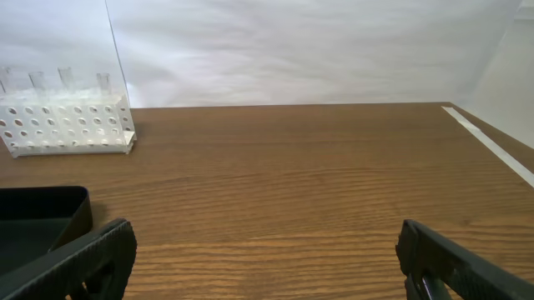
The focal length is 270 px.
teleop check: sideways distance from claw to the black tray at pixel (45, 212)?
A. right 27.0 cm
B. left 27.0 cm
B
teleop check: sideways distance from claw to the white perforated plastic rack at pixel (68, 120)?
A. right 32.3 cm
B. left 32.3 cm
B
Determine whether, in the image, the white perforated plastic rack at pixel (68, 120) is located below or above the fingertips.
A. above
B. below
A
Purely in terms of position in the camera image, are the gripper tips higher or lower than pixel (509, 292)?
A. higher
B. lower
A
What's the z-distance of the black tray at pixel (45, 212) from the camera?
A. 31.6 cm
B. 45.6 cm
A
